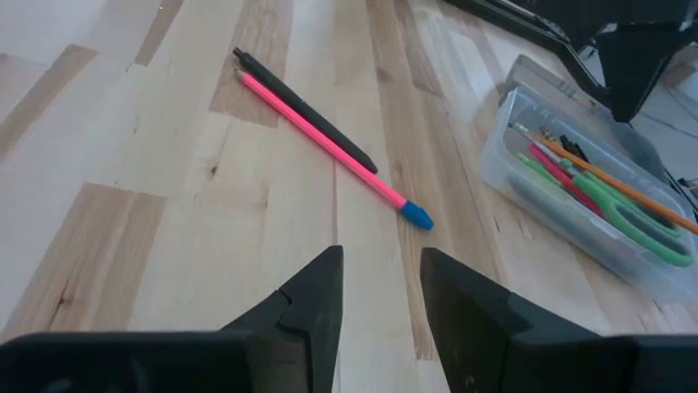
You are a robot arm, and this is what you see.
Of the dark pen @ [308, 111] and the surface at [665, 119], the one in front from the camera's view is the dark pen @ [308, 111].
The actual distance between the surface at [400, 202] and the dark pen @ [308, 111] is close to nine centimetres.
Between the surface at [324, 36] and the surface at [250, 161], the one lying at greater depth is the surface at [324, 36].
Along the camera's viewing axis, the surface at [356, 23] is forty centimetres out.
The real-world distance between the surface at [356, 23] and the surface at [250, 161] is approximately twenty-five centimetres.
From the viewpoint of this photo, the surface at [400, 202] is twenty-five centimetres away.
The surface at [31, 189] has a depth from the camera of sixteen centimetres.
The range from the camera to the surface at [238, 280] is eighteen centimetres.
